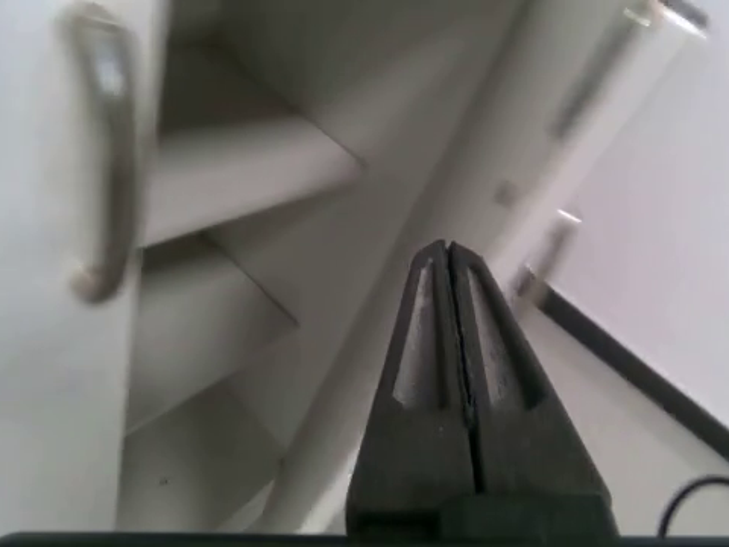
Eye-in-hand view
Camera-to-surface at (356,192) range? 41.4 cm
Camera-to-surface at (330,116) range? 40.5 cm
Camera-to-surface at (632,252) range? 87.8 cm
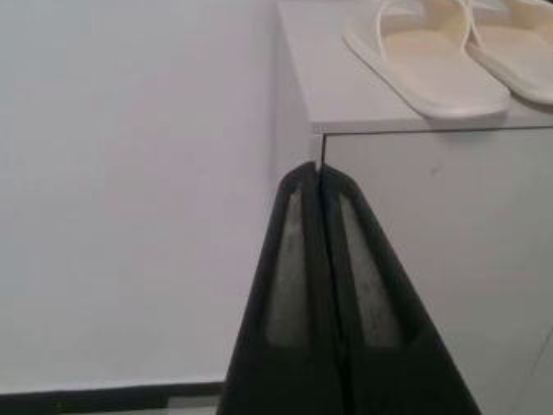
Camera-to-surface at (440,82) range? 41.6 cm
Camera-to-surface at (22,259) range? 84.2 cm
Camera-to-surface at (18,117) range? 70.0 cm
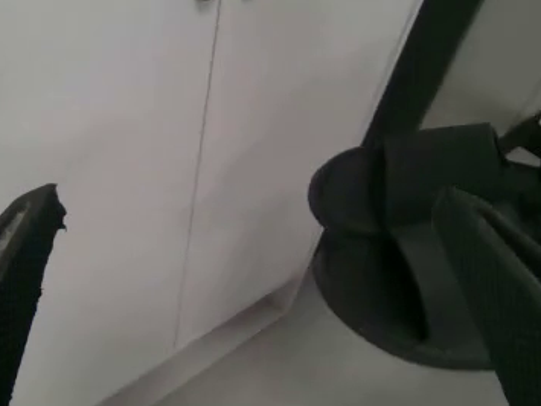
Camera-to-surface at (104,84) range? 33.0 cm
Camera-to-surface at (224,170) range? 49.2 cm
Camera-to-surface at (44,165) range? 32.2 cm
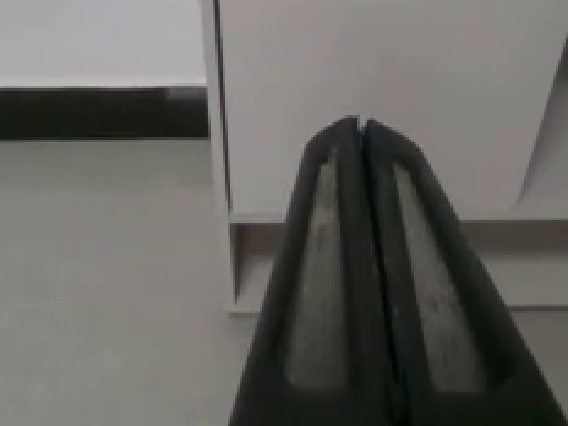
Camera-to-surface at (552,179) range? 78.2 cm
Camera-to-surface at (86,324) range? 83.9 cm
Camera-to-surface at (13,214) range? 92.8 cm
